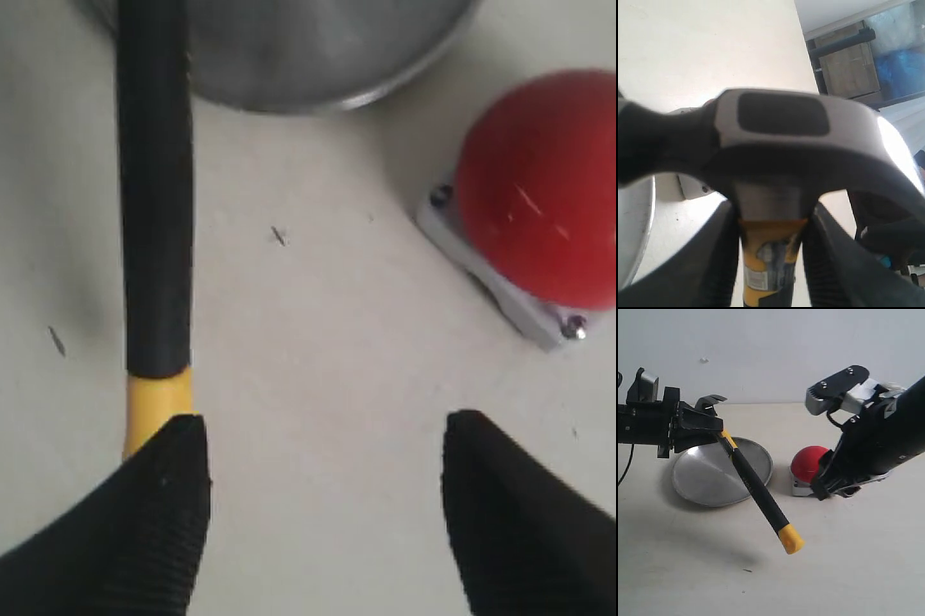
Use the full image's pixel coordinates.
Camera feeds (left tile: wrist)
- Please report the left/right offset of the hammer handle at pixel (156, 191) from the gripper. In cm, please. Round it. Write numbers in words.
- left five centimetres
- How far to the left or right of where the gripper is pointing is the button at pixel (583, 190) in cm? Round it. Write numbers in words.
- right nine centimetres
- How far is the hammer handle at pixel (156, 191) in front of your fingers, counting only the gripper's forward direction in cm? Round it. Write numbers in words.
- eight centimetres
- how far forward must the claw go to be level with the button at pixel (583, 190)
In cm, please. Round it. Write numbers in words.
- eleven centimetres
